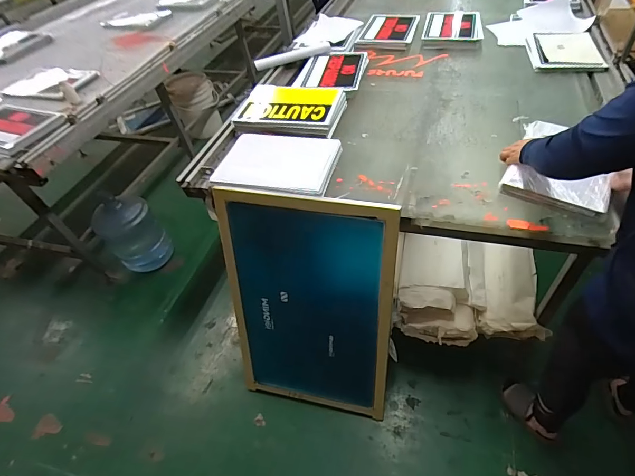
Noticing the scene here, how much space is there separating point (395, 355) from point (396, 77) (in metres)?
1.174

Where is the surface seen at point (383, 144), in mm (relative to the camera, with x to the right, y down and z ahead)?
(230, -319, 1208)

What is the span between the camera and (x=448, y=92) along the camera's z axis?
139.5 cm

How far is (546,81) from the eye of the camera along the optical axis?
1368mm

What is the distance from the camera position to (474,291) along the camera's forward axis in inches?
49.97

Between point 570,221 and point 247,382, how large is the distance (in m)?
1.334

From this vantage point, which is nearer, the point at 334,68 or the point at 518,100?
the point at 518,100

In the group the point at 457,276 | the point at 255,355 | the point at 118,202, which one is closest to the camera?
the point at 457,276

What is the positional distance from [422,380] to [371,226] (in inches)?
30.71

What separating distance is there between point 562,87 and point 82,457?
236.9 cm

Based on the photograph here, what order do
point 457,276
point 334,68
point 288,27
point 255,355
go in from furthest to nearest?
point 288,27, point 334,68, point 255,355, point 457,276

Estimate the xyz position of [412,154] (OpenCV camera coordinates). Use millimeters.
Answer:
(317, -276, 1156)

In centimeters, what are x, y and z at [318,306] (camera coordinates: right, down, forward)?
(0.8, 24.4, 126.9)

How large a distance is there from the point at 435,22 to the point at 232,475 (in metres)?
2.267

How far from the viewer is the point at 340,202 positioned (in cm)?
102.7

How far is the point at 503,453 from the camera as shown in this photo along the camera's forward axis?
4.005ft

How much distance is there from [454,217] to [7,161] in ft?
5.462

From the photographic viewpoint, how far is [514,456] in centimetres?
120.5

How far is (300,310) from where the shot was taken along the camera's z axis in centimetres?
127.9

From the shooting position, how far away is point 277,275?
122.0 cm

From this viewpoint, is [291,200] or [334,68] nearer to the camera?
[291,200]

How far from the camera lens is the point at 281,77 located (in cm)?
170.9

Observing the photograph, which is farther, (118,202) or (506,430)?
(118,202)
